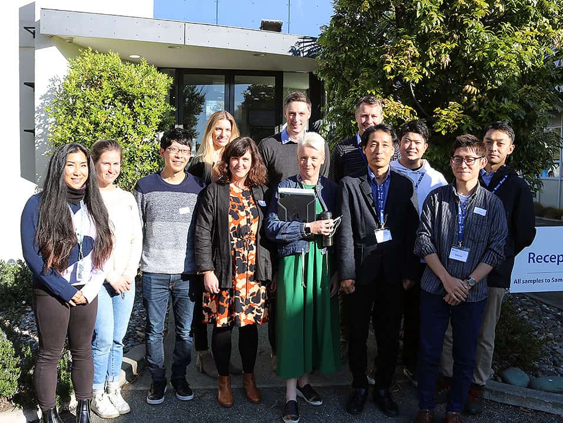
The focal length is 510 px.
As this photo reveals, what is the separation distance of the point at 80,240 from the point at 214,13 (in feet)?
21.8

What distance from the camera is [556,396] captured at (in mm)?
4025

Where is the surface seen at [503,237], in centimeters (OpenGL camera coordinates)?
(148, -17, -346)

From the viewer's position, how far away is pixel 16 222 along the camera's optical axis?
287 inches

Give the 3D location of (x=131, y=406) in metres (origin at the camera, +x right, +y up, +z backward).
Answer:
(-1.13, -1.45, -3.81)

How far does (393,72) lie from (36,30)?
5.34m

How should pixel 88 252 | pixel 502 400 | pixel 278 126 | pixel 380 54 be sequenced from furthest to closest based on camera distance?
pixel 278 126 → pixel 380 54 → pixel 502 400 → pixel 88 252

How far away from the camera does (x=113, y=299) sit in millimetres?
3628

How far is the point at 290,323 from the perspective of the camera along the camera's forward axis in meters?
3.63

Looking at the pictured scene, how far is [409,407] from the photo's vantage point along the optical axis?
12.8 ft

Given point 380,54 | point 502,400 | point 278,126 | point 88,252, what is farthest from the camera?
point 278,126

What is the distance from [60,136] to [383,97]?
172 inches

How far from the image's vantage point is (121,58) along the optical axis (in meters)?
9.15

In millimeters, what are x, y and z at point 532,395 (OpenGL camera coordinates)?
(1933, -1419, -4018)

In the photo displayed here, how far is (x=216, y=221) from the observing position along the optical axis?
3.65 m

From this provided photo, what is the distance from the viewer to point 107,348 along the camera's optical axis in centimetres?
355

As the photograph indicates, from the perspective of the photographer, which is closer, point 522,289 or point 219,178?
point 219,178

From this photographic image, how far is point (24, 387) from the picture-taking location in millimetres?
3584

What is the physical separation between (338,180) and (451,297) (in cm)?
144

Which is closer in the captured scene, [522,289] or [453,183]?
[453,183]

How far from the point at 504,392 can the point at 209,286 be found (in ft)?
8.08

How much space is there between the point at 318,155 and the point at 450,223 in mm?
998

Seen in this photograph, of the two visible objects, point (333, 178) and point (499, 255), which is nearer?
point (499, 255)
